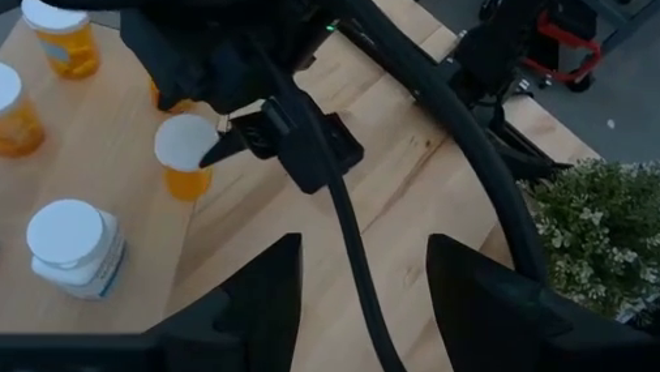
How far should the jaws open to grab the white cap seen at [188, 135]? 3.6 cm.
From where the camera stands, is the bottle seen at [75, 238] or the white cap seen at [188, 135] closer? The bottle.
